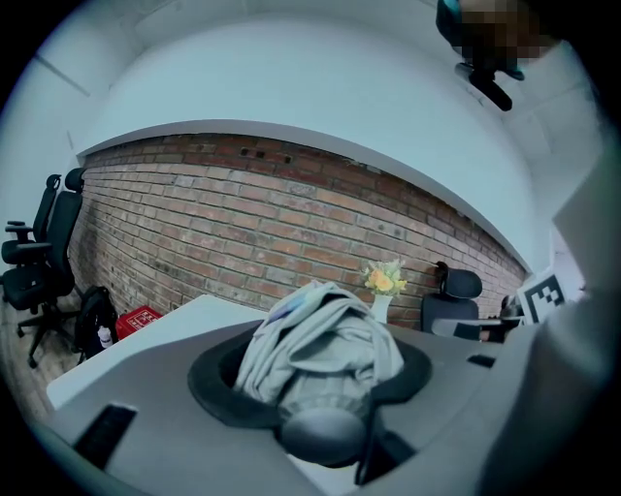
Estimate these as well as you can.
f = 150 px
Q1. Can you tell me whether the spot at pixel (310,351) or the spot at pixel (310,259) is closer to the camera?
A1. spot at pixel (310,351)

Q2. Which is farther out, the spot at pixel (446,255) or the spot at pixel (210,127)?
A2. spot at pixel (446,255)

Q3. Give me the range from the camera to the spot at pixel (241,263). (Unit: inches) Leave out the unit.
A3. 21.5

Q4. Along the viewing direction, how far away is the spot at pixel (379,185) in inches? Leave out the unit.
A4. 22.7

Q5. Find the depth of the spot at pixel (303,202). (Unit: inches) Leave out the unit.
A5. 21.9

